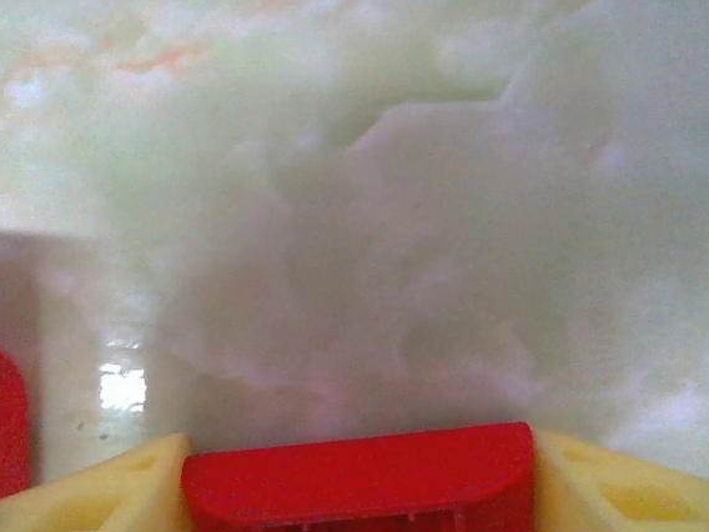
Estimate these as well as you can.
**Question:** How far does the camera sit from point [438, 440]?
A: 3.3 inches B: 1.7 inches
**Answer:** A

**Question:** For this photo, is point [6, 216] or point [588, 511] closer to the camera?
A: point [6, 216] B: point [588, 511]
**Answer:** B

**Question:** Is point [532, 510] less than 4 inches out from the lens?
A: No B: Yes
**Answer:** B

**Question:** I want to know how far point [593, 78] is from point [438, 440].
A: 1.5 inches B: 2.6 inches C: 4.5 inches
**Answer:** B

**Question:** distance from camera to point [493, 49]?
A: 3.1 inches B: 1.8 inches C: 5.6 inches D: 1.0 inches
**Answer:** A

